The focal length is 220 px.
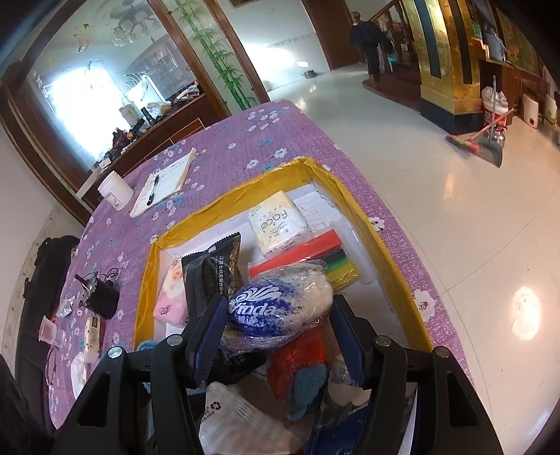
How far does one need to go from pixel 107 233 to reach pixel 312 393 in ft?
2.176

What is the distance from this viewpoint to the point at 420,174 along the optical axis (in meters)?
1.122

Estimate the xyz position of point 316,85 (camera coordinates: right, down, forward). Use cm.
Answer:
(68.2, -267.0, 290.6)

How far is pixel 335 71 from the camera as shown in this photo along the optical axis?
10.562 feet

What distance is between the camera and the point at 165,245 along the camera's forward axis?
0.259m

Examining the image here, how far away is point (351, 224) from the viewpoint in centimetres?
18.2

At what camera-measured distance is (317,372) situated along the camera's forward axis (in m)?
0.105

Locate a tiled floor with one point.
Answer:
(455,228)

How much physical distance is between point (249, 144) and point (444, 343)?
45.3 cm

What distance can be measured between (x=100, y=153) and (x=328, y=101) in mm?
2583

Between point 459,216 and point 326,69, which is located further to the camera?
point 326,69

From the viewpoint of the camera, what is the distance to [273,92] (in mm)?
3369

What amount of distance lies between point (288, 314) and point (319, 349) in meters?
0.035

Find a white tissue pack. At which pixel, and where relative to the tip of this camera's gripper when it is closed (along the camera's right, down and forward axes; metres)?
[277,222], offset (0.000, -0.055, 0.073)

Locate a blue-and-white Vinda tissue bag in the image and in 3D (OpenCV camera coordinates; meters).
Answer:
(280, 306), at (0.002, 0.033, 0.107)

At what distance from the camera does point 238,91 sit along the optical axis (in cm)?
108.1

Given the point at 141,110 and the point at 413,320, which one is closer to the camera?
the point at 413,320

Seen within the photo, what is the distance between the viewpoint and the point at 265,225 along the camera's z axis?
206mm

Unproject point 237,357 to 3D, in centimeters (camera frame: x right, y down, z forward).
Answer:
(-2.5, 7.5, 12.5)

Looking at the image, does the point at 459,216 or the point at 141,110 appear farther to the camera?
the point at 141,110
